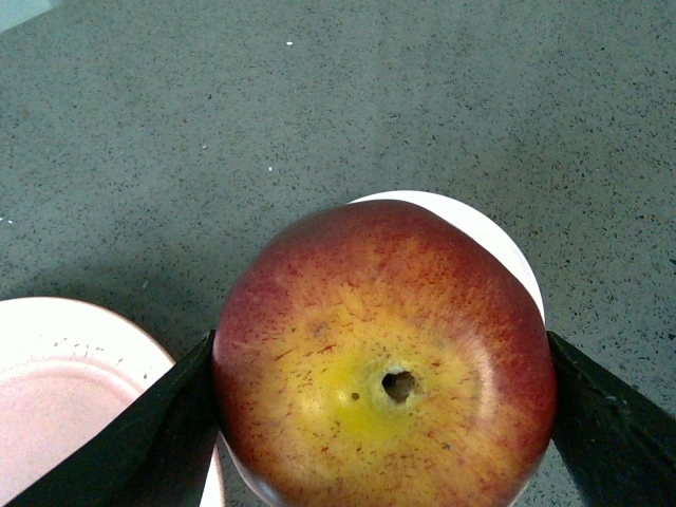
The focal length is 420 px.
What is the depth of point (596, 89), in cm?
28.1
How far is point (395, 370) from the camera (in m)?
0.074
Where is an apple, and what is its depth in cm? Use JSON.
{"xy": [383, 370], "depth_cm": 7.4}
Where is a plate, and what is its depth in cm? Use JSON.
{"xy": [76, 363], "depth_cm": 23.0}
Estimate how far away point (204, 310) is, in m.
0.242
